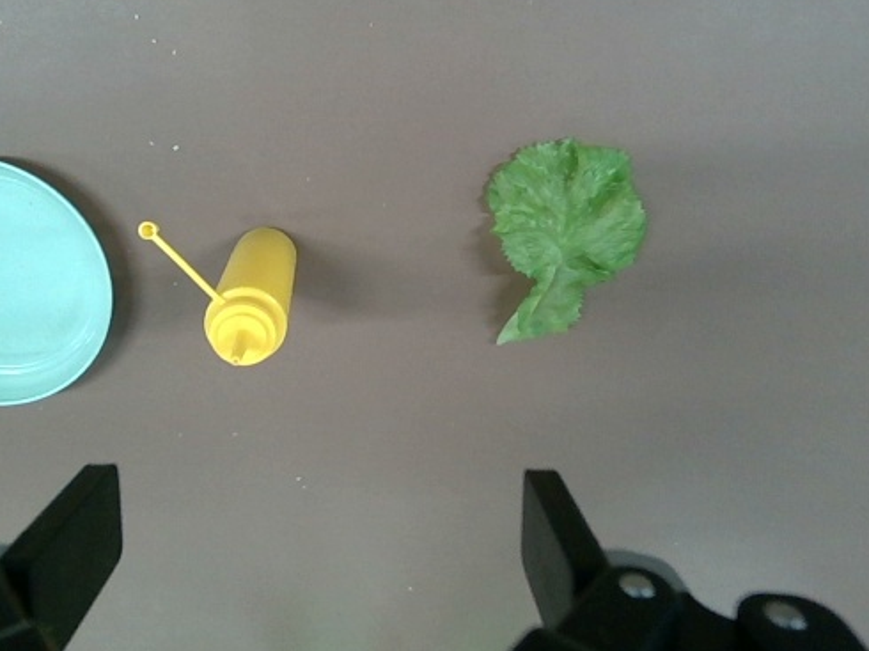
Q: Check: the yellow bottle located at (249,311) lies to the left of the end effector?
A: Yes
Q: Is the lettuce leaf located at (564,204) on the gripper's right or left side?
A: Right
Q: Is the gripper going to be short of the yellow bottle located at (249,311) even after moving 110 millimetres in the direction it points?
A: Yes
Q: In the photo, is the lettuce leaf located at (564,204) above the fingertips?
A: Yes
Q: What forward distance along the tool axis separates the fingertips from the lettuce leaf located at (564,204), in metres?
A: 0.353 metres
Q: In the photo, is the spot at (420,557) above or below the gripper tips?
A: Below
